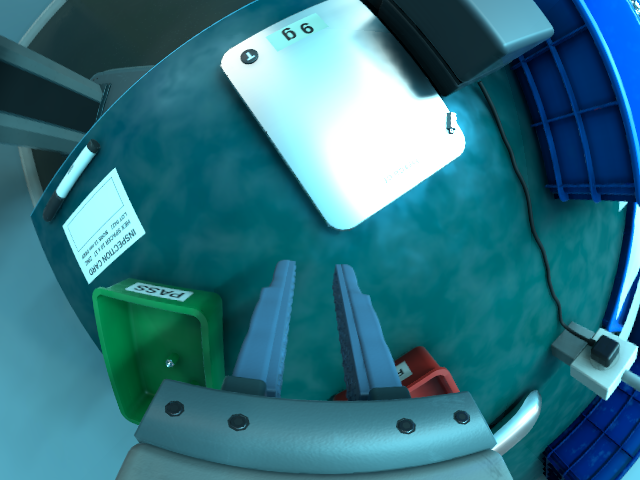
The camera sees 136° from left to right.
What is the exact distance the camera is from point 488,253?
0.268 metres

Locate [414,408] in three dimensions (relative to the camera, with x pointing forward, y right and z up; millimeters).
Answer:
(53, 23, -41)

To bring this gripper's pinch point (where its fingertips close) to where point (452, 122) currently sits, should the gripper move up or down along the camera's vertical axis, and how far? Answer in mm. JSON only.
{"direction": "up", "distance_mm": 135}

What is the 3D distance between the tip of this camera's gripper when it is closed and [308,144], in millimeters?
123

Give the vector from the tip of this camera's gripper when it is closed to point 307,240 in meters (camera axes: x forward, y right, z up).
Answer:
(0.090, -0.008, 0.021)

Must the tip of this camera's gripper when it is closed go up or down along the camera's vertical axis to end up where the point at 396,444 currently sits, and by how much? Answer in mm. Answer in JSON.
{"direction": "down", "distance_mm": 22}

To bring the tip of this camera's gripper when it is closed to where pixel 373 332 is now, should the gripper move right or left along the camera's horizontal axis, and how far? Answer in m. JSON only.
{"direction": "right", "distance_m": 0.024}

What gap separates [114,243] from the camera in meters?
0.247

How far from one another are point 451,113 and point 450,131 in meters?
0.018

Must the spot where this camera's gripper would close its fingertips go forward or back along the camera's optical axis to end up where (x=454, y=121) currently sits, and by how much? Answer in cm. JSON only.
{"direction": "forward", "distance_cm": 5.3}

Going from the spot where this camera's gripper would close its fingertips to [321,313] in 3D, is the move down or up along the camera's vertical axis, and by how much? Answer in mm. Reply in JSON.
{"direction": "down", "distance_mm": 53}

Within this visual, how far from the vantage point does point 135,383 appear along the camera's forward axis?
24.9 centimetres

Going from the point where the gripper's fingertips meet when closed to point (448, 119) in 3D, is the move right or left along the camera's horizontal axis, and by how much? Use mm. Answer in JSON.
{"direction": "right", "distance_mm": 128}

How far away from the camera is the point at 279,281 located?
0.439 feet

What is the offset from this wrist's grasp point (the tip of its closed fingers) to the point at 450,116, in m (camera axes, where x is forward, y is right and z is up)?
(0.053, 0.130, 0.141)

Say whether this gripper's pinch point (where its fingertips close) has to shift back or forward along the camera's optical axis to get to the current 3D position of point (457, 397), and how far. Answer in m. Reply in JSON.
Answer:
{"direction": "back", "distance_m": 0.111}

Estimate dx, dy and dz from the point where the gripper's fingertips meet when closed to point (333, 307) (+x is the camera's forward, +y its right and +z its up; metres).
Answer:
(0.100, 0.017, -0.047)

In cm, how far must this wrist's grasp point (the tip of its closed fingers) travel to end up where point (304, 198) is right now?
10.5
